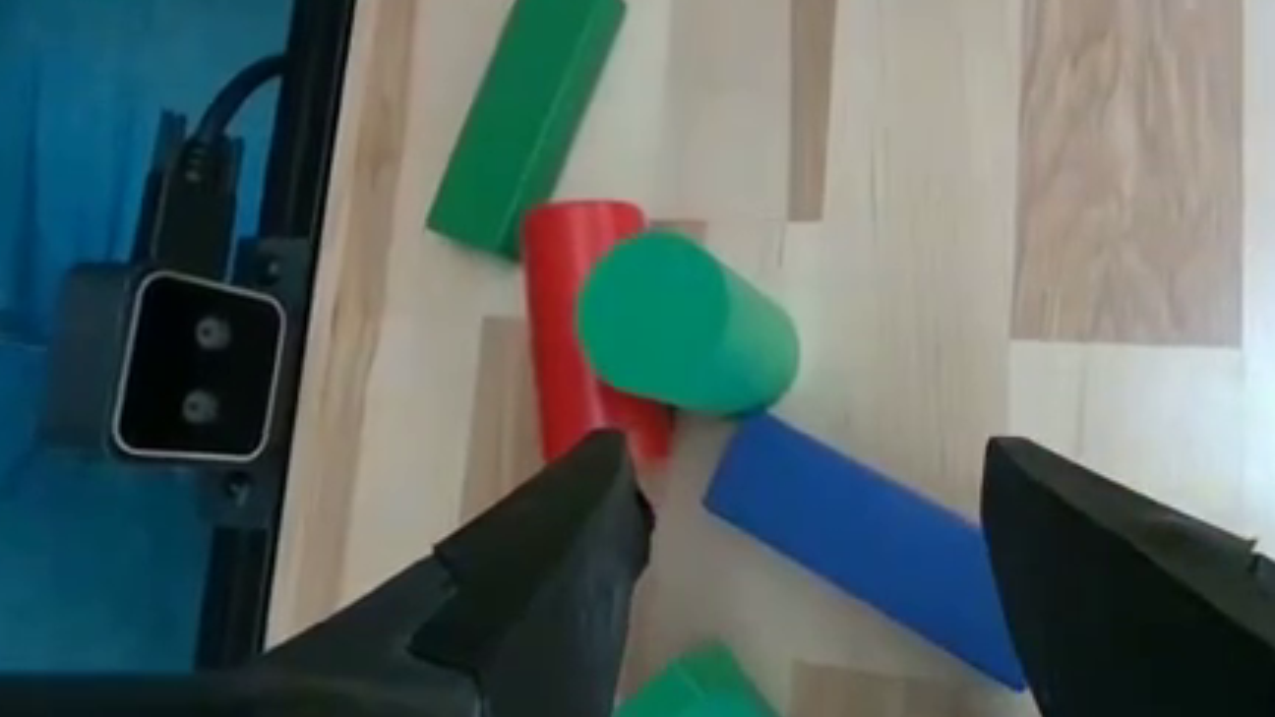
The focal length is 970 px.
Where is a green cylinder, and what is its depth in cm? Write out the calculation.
Pixel: (686, 326)
Endpoints: (636, 397), (732, 273)
Size in the image = √((732 − 636)² + (397 − 273)²) = 157 px
True size ≈ 2.7 cm
Distance = focal length × true size / size in the image = 970 × 2.7 / 157 = 16.7 cm
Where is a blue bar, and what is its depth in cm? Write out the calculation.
Pixel: (872, 547)
Endpoints: (855, 596), (917, 492)
Size in the image = √((917 − 855)² + (596 − 492)²) = 121 px
True size ≈ 2.5 cm
Distance = focal length × true size / size in the image = 970 × 2.5 / 121 = 20.0 cm
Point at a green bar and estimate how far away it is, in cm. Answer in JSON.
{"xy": [526, 107], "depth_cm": 23.8}
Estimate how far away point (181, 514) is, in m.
0.598
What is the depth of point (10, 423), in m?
0.546
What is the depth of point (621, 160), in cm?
24.4
